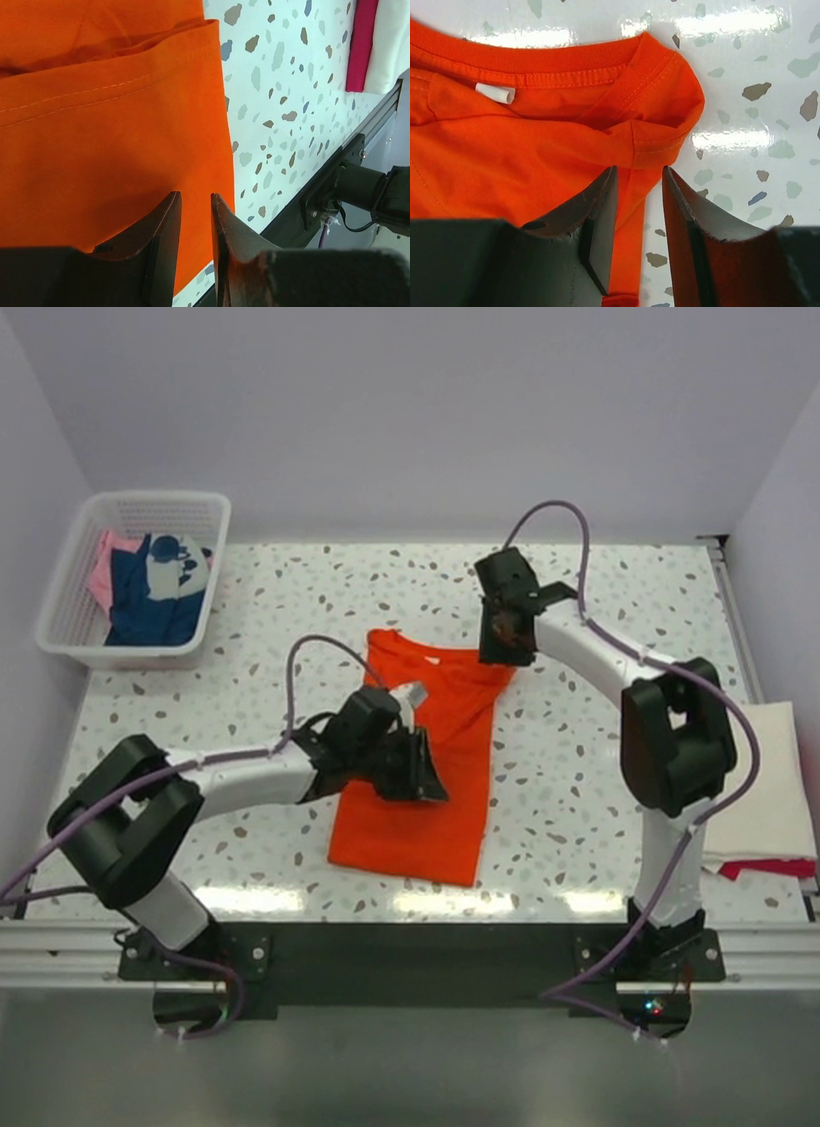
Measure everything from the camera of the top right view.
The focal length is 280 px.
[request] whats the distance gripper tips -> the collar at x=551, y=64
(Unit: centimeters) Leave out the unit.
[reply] 10.2
